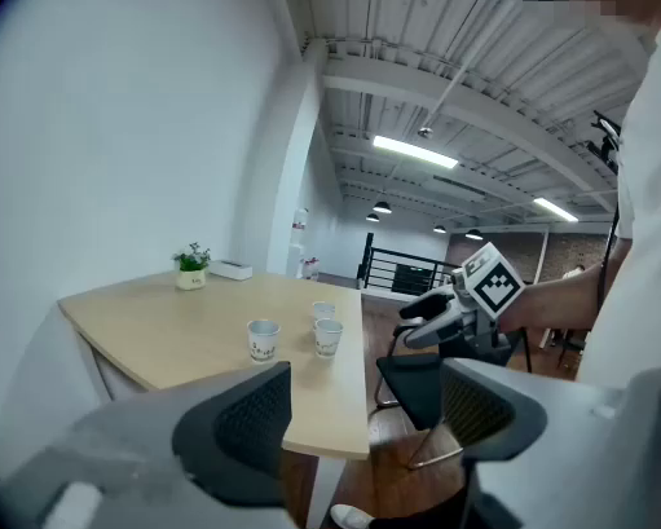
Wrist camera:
Does this frame include the cup? Answer in JSON. -> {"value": true}
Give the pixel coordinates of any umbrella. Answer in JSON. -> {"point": null}
